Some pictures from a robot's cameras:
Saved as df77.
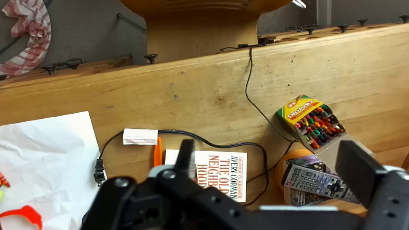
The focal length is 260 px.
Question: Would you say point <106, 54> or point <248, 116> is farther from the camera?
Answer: Point <106, 54>

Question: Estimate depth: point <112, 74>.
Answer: About 0.511 m

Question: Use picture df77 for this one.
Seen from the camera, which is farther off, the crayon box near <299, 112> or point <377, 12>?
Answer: Point <377, 12>

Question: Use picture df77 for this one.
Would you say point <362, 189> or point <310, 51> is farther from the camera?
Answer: Point <310, 51>

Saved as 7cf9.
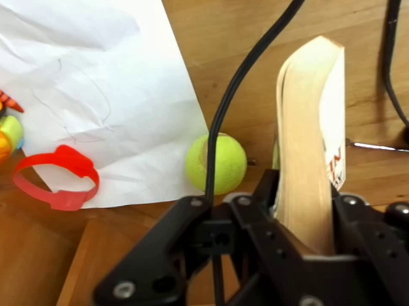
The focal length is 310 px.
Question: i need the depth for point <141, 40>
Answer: About 0.257 m

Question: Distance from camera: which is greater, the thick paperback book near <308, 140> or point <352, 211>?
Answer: The thick paperback book near <308, 140>

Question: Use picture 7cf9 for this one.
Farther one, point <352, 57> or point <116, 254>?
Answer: Point <116, 254>

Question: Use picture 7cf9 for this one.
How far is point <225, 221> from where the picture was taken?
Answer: About 0.119 m

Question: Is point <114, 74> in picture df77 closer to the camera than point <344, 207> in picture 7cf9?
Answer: No

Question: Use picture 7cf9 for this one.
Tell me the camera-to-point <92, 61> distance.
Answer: About 0.276 m

